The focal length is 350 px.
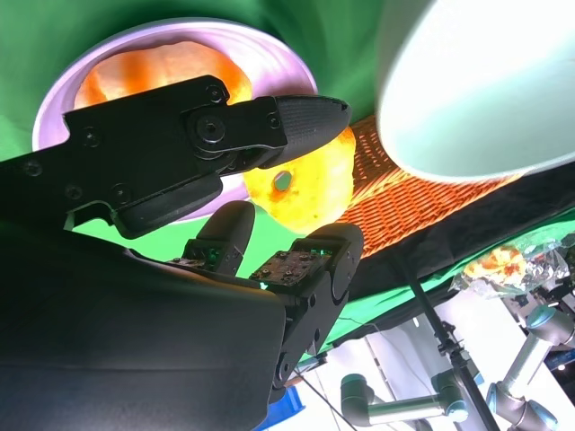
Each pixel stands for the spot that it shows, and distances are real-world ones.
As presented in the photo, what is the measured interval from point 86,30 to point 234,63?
0.283 ft

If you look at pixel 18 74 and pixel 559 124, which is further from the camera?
pixel 559 124

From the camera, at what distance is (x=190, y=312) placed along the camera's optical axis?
63 mm

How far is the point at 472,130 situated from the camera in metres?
0.28

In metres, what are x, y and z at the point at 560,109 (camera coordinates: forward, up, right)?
(0.271, 0.083, 0.210)

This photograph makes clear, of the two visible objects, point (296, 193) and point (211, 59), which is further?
point (296, 193)

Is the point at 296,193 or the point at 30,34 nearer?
the point at 30,34

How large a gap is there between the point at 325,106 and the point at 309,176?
17.3 centimetres

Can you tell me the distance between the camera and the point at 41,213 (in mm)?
66

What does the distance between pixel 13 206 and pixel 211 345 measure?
0.04m

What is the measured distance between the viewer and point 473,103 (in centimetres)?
28.1

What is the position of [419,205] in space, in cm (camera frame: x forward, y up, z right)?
(45.5, 1.3, 16.5)

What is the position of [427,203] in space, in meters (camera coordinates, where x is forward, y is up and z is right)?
(0.455, 0.015, 0.176)

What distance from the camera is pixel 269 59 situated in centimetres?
25.0

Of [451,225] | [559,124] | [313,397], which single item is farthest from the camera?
[313,397]

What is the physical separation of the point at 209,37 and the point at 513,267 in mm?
919

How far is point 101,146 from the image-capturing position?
0.239ft

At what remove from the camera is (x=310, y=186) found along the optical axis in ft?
0.92

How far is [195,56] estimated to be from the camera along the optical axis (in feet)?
0.69

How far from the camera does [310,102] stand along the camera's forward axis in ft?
0.33

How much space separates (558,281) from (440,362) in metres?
0.63

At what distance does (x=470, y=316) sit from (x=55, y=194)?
1.98 metres

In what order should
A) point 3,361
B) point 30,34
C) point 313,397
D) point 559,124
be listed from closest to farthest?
point 3,361
point 30,34
point 559,124
point 313,397
